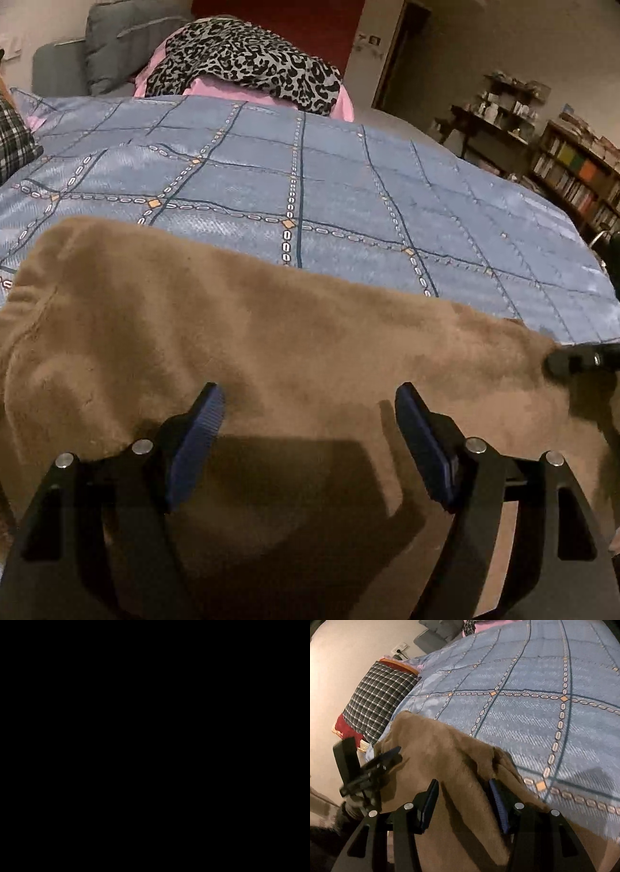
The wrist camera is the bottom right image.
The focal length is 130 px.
How far away from the viewer does the wall-side pillow at <377, 700> sit? I need it in centimeters. Format: JSON
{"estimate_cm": 53}

Compute the norm of the vector from the wall-side pillow at <377, 700> to pixel <426, 815>. I need it in centimeters. Format: JSON
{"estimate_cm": 70}

Give me the depth of pixel <431, 690>. I need it in centimeters. Format: JSON
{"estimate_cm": 42}

